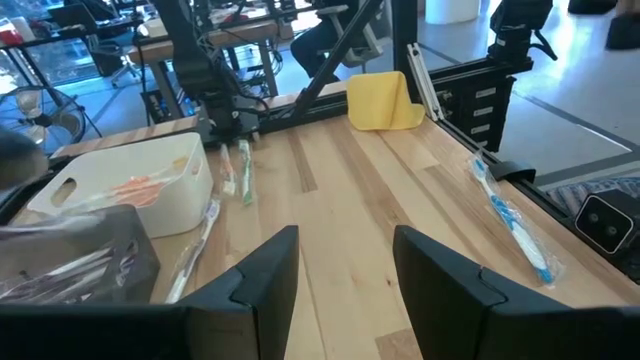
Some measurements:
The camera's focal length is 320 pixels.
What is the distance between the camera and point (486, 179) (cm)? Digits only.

40.4

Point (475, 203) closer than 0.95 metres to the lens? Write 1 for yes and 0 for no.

1

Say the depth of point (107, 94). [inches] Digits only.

150.4

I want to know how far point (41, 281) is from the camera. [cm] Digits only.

30.9

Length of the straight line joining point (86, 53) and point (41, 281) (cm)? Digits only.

443.6

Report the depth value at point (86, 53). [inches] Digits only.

144.4

